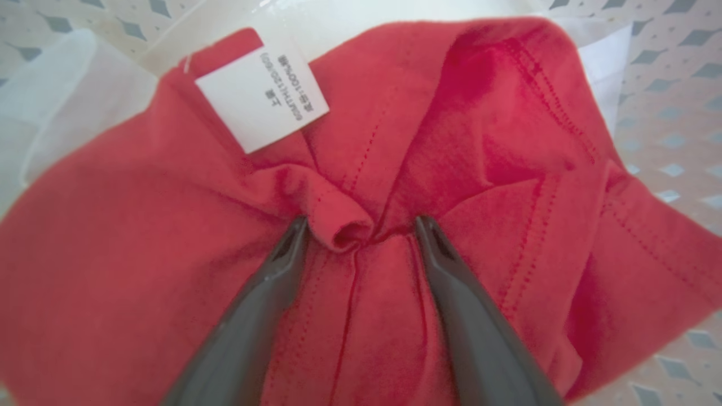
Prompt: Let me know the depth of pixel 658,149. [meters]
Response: about 0.104 meters

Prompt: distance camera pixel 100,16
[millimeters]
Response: about 87 millimeters

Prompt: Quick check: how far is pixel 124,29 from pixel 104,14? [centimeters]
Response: about 0.8 centimeters

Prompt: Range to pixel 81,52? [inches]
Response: about 3.5 inches

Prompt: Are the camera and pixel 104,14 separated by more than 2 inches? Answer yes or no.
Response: yes

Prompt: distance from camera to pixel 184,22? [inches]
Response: about 4.3 inches

